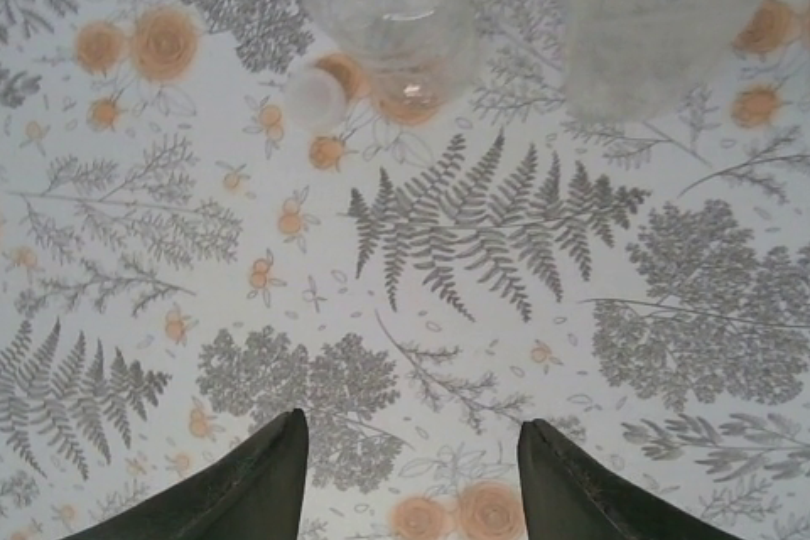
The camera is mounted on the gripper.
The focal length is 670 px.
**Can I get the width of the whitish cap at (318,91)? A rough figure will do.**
3 cm.

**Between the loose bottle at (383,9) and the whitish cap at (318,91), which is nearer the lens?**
The loose bottle.

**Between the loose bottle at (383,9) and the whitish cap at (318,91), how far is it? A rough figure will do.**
12 cm.

